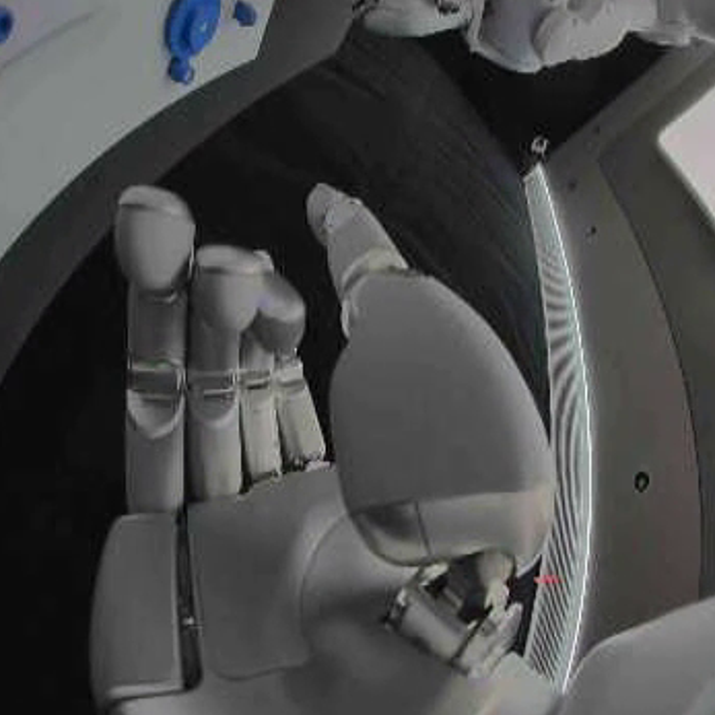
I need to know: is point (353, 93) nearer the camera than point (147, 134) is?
No
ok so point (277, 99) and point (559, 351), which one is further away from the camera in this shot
Point (559, 351)
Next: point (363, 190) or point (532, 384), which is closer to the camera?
Point (363, 190)
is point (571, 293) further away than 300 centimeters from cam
No
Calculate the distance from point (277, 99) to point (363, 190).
42 centimeters
